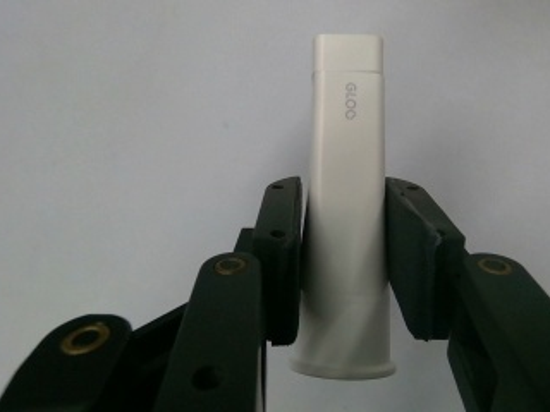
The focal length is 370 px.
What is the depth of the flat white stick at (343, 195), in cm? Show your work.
Physical span ≈ 7.8 cm
Endpoints: (343, 35), (343, 378)
Apparent span = 378 − 35 = 343 px
Distance = focal length × physical span / apparent span = 370 × 7.8 / 343 = 8.4 cm
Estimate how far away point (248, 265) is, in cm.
7.0
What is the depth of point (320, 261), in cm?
8.0
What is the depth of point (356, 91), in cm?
8.7
